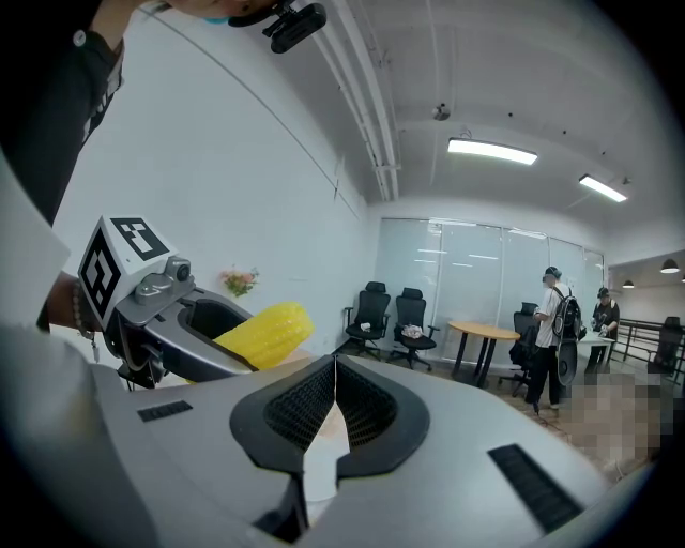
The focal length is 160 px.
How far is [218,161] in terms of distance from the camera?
579mm

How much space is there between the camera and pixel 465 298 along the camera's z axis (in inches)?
86.86

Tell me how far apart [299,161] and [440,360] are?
3268 mm

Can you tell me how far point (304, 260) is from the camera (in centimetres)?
134.5

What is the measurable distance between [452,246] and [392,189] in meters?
1.356

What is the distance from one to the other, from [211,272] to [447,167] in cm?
364.0

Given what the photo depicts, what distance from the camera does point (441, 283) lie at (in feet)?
7.774

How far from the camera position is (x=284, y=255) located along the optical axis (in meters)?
1.121

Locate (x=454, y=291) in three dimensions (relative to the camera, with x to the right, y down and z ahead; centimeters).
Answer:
(181.2, 27.8, 228.3)

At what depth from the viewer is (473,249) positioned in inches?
86.32

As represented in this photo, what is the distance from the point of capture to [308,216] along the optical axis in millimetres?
1325

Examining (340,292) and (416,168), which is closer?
(340,292)

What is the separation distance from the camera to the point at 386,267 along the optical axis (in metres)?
2.680

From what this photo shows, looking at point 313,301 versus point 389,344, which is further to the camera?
point 389,344

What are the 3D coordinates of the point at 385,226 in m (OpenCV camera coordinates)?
(0.777, -0.838, 2.708)

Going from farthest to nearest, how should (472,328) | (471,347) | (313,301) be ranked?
(471,347) > (472,328) > (313,301)

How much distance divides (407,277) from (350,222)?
4.282 feet

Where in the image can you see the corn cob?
[265,332]
